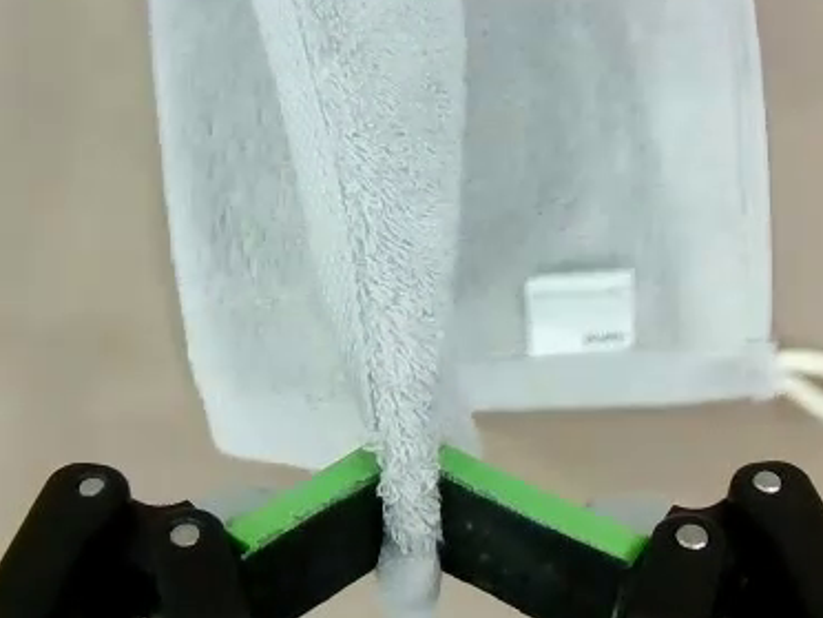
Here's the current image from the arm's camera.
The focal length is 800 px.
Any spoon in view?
no
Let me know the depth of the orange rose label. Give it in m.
no orange rose label in this image
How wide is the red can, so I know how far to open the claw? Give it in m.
red can not found
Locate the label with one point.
x=580, y=313
